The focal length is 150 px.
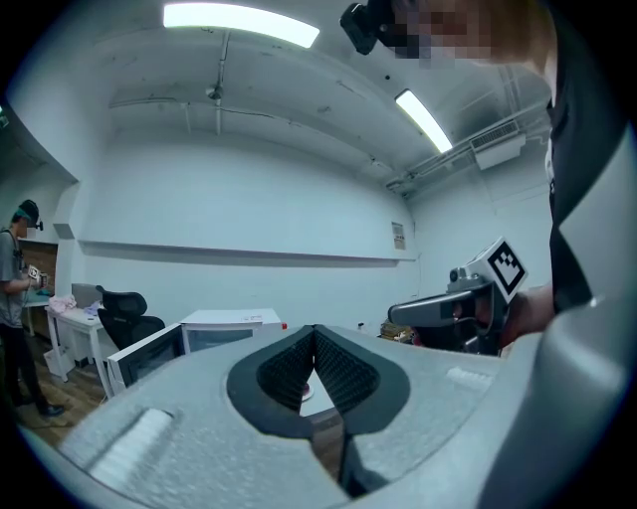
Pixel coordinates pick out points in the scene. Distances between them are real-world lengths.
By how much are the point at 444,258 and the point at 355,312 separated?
2.077m

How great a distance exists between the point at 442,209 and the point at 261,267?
11.192 ft

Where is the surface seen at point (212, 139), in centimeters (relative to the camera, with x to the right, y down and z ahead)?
(-136.0, -143.4, 143.6)

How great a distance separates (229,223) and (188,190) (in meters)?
0.623

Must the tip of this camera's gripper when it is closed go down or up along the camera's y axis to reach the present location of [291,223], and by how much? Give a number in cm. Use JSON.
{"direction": "up", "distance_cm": 38.0}

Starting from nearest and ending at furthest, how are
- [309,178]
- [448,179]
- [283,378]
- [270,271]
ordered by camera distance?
[283,378]
[270,271]
[309,178]
[448,179]

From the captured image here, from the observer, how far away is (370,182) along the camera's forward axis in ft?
8.554

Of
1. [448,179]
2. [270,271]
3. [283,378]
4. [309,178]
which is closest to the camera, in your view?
[283,378]

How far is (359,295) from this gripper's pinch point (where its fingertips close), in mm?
2282

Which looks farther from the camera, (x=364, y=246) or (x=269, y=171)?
(x=364, y=246)

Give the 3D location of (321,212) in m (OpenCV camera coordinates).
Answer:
(0.056, -0.517, 1.989)

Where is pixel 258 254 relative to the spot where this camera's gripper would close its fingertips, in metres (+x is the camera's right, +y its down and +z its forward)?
(-0.690, -0.011, 1.540)

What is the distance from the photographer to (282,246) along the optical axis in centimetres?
167.8

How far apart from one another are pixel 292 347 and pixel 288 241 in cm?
167.9

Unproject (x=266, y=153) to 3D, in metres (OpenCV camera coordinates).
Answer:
(-0.690, -1.299, 1.749)

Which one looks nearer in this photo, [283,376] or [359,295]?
[283,376]

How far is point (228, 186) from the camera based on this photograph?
1.483m

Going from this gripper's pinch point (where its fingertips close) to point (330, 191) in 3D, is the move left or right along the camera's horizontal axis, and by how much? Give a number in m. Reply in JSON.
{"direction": "right", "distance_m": 0.185}

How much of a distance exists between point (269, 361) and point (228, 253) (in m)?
1.742

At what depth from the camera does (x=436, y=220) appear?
8.457 feet

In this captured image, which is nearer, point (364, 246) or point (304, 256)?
point (304, 256)

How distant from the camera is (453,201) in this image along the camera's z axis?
2.239m

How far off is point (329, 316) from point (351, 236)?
1186 millimetres

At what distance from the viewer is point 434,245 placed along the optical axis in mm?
2625

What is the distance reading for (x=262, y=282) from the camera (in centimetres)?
163.3

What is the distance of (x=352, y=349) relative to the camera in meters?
0.070

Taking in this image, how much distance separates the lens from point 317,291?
190.5 cm
